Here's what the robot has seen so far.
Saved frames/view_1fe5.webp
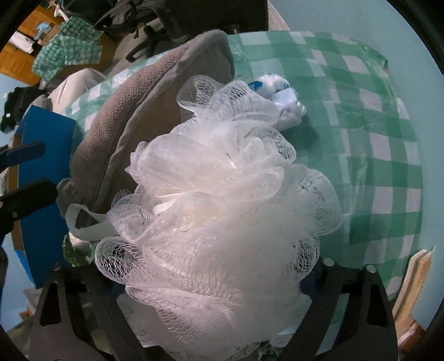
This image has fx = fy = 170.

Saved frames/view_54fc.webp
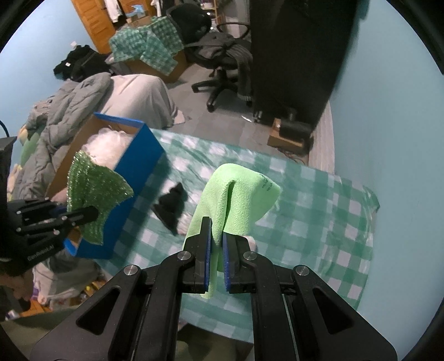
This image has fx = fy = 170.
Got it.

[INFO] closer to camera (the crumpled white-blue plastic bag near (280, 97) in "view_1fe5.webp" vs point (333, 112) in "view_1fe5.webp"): the crumpled white-blue plastic bag near (280, 97) in "view_1fe5.webp"
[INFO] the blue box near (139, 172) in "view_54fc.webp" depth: 34 cm
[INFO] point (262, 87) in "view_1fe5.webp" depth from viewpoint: 12 cm
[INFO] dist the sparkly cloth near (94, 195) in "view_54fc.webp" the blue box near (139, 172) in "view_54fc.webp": 19 cm
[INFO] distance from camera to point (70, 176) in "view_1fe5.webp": 23 cm
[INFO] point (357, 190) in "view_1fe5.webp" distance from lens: 13 cm
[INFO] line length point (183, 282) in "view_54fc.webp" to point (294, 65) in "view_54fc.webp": 98 cm
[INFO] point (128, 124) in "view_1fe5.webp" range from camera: 9 cm
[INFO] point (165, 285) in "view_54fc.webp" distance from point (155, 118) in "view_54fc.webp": 131 cm
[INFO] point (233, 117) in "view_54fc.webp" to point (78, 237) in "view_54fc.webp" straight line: 128 cm
